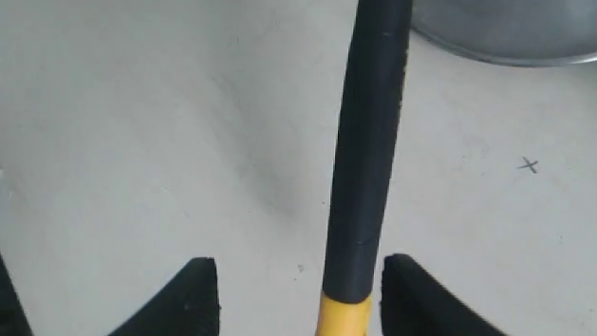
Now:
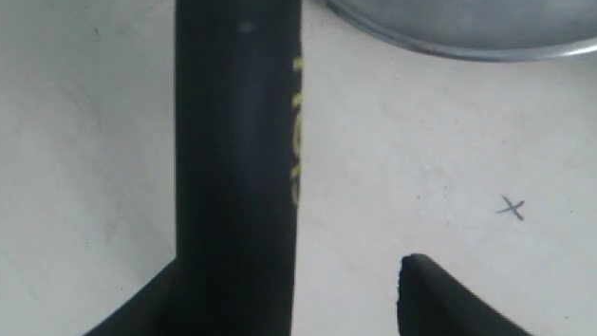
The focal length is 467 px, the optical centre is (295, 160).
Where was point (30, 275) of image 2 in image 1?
[185, 200]
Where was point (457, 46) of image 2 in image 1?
[498, 55]
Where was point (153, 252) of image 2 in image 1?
[274, 187]
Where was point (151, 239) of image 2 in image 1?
[273, 179]
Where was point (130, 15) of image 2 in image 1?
[265, 27]
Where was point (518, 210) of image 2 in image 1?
[533, 166]
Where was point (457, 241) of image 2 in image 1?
[489, 186]
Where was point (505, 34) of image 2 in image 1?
[532, 49]
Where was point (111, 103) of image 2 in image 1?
[248, 87]
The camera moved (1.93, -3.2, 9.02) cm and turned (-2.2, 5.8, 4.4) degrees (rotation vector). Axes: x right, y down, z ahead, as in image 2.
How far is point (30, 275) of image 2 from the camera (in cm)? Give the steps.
In image 1: (185, 200)
Lens distortion: small
With the camera's turn undone = (185, 200) rotated by (2.2, -5.8, -4.4) degrees = (137, 193)
Disparity in x = 137 − 30 = 107 px
Pixels from centre = 137 − 295 = -158 px
Depth = (focal length × move right − pixels from centre × move ahead) / disparity = (467 × 1.93 − (-158) × 9.02) / 107 = (901.31 − (-1425.16)) / 107 = 2326.47 / 107 = 21.7 cm
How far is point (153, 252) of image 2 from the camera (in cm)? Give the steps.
In image 1: (274, 187)
Lens distortion: small
With the camera's turn undone = (274, 187) rotated by (2.2, -5.8, -4.4) degrees = (228, 173)
Disparity in y = 173 − 252 = -79 px
Pixels from centre = 173 − 160 = 13 px
Depth = (focal length × move down − pixels from centre × move ahead) / disparity = (467 × (-3.2) − 13 × 9.02) / (-79) = (-1494.4 − 117.26) / (-79) = -1611.66 / (-79) = 20.4 cm
